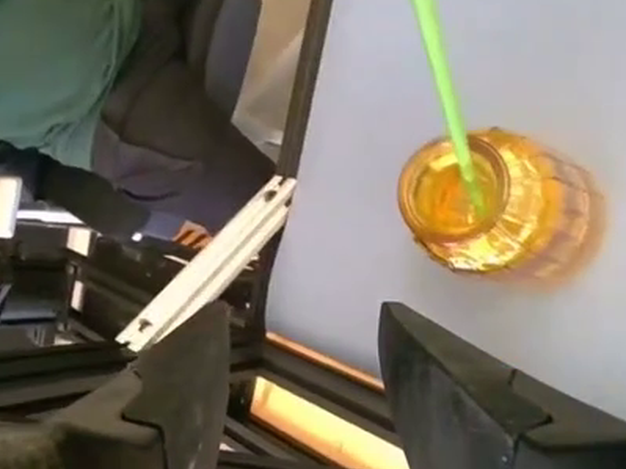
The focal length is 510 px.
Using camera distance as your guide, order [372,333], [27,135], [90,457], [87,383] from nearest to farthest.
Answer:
[90,457] → [87,383] → [372,333] → [27,135]

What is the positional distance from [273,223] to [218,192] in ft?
1.51

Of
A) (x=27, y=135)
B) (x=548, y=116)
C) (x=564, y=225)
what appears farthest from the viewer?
(x=27, y=135)

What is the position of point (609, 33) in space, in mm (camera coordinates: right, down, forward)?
(131, -90, 240)

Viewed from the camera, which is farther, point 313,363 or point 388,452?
point 313,363

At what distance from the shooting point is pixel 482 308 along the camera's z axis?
0.26 meters

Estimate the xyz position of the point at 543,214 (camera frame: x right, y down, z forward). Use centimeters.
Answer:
(7.5, -0.7, 17.3)

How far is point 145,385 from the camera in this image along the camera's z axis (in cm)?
6.5

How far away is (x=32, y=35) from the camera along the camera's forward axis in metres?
0.60

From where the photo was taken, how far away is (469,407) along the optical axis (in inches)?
2.76

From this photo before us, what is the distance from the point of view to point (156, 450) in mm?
56

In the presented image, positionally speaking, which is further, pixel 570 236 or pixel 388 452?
pixel 388 452

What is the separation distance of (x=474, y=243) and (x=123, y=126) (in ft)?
2.18

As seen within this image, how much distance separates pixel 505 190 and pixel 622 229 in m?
0.10

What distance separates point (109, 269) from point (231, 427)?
0.20 meters

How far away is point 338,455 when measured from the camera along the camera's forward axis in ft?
0.96

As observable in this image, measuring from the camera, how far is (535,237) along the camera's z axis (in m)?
0.17

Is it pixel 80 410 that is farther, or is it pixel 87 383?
pixel 87 383

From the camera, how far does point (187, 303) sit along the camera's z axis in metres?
0.29

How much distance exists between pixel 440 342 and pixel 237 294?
26.3 centimetres

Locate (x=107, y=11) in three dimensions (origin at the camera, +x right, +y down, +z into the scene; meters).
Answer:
(-0.286, -0.310, 0.675)

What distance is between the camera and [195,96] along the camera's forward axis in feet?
2.57

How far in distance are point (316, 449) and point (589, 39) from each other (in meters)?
0.26
